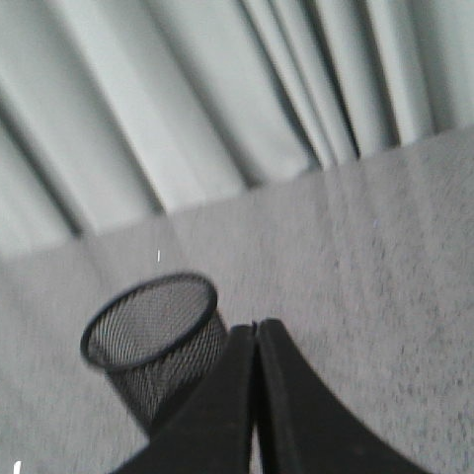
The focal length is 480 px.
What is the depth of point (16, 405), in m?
0.418
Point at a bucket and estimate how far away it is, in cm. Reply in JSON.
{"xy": [151, 331], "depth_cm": 34.4}
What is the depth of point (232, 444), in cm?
6.6
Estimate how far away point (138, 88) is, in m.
0.632
